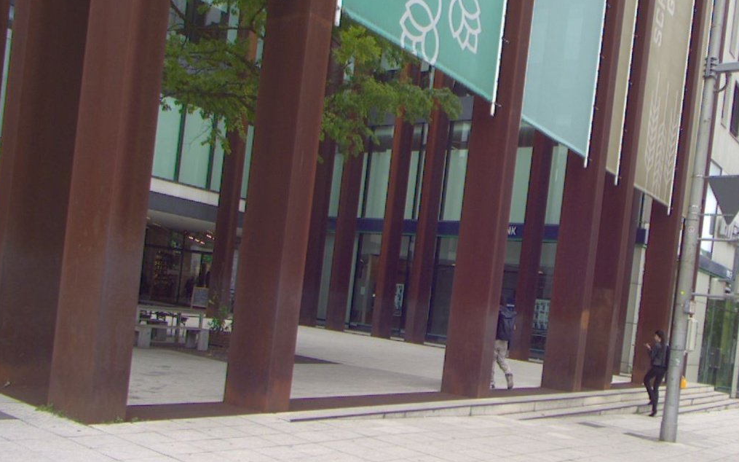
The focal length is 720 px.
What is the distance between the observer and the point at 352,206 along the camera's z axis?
28.7 meters

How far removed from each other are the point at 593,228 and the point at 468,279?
3945mm

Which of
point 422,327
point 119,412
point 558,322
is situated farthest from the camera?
point 422,327

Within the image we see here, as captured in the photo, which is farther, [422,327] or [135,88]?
[422,327]

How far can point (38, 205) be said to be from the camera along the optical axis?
833 cm

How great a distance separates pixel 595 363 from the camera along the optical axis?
50.4 feet

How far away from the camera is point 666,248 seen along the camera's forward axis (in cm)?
1829

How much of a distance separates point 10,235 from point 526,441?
6.19m

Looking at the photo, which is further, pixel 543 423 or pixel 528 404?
pixel 528 404

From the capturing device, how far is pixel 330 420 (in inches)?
321

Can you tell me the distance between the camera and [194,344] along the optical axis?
15701mm

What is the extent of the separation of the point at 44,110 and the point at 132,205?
219 centimetres

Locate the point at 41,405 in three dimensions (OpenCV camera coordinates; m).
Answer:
(-3.16, 1.66, 7.31)

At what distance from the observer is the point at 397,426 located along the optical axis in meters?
8.43

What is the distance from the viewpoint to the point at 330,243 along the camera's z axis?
31.8m

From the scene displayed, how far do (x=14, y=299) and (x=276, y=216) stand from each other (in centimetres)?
285

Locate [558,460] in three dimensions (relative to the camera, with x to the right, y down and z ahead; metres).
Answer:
(2.06, 2.40, 7.49)

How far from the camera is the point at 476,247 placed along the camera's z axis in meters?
11.8

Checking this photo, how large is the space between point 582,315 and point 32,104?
10.2 meters

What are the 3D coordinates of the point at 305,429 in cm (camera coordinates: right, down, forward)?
(-66, 200, 749)

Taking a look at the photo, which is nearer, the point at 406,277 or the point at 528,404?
the point at 528,404

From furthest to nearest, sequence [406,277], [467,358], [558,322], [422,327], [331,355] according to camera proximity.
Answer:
[406,277] → [422,327] → [331,355] → [558,322] → [467,358]

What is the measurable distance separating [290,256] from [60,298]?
233 cm
